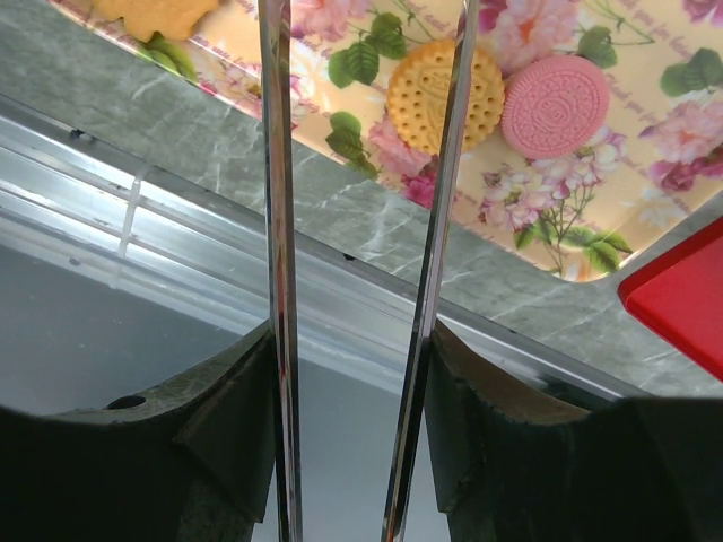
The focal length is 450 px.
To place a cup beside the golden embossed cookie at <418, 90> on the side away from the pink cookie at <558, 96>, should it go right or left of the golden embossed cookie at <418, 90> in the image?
left
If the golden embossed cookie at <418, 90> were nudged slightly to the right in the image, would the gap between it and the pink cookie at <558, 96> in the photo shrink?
yes
